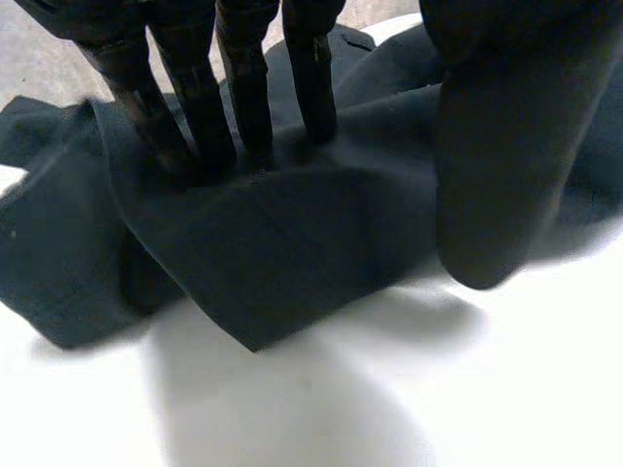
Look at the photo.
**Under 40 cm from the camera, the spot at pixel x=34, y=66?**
no

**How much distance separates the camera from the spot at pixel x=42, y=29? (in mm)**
507

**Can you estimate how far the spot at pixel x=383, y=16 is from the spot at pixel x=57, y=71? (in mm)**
640

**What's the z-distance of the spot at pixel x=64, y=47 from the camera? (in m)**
0.526

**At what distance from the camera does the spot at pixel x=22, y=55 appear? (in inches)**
19.8

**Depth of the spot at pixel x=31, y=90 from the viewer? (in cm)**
51.9

